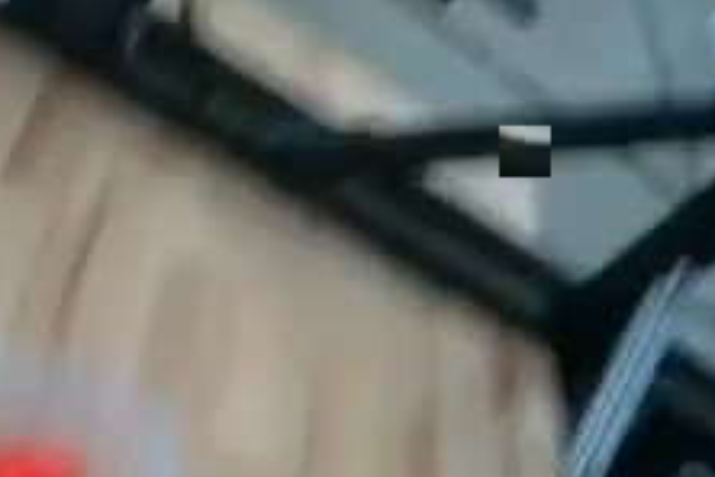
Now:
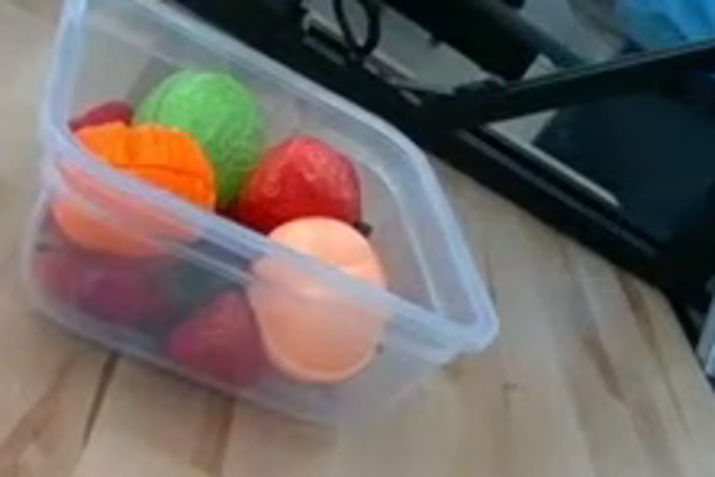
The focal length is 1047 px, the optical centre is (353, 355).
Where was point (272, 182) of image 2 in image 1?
out of view
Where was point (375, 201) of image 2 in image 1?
out of view
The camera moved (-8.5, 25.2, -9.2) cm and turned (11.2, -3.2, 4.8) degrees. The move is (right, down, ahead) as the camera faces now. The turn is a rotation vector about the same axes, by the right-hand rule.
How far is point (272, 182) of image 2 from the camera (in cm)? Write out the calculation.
Match in image 1: out of view, so can't triangulate
Estimated depth ≈ 40.0 cm
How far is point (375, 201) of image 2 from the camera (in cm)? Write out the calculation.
Match in image 1: out of view, so can't triangulate
Estimated depth ≈ 44.0 cm
